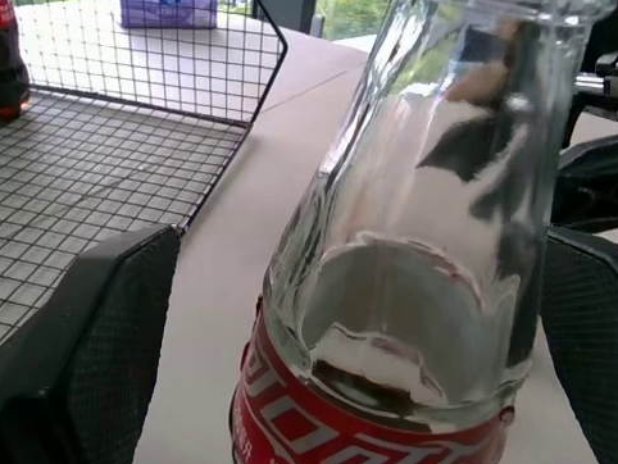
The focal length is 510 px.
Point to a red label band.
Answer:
[368, 460]

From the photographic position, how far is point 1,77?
1.080ft

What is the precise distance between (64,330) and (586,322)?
0.07m

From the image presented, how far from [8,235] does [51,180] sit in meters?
0.06

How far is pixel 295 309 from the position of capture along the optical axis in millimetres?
86

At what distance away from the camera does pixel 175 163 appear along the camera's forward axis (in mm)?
335

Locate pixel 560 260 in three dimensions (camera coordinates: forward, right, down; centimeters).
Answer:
(8.3, 4.1, 0.5)

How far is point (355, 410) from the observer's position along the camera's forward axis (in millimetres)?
82

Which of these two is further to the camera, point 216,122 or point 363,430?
point 216,122

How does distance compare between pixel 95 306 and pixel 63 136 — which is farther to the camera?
pixel 63 136

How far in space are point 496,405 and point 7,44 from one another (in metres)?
0.36

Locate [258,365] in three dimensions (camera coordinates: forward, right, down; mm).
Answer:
(95, -9, 25)

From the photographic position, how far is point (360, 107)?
7.9 centimetres

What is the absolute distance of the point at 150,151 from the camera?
344 mm

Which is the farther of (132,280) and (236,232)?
(236,232)

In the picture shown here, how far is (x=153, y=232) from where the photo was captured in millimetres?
88

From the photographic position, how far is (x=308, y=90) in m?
0.47

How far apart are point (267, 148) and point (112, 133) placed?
0.11 metres
